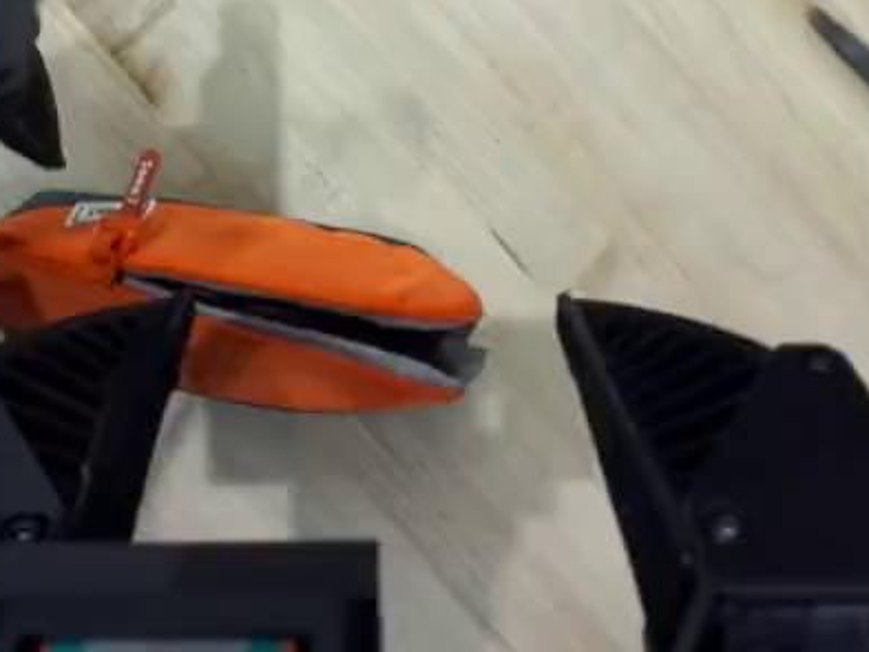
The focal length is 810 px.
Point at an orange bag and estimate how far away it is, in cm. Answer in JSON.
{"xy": [337, 317], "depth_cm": 32.4}
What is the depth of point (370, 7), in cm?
42.9
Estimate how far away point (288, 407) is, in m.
0.362
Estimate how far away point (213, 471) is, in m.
0.402
